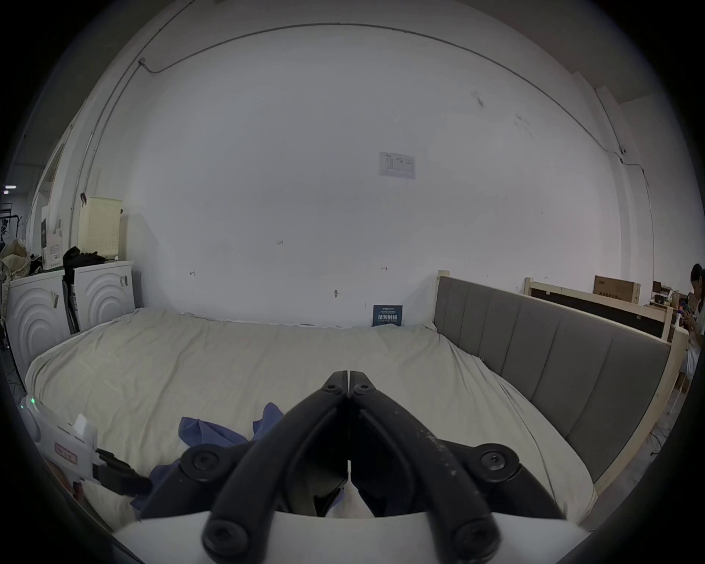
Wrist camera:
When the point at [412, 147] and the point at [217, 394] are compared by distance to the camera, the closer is the point at [217, 394].
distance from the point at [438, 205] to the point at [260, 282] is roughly 46.0 inches
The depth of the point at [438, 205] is 45.4 inches.
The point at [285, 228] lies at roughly 44.1 inches from the camera.
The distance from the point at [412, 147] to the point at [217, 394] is 60.1 inches.
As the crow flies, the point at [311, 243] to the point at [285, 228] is 6.9 inches.
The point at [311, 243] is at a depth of 44.9 inches.
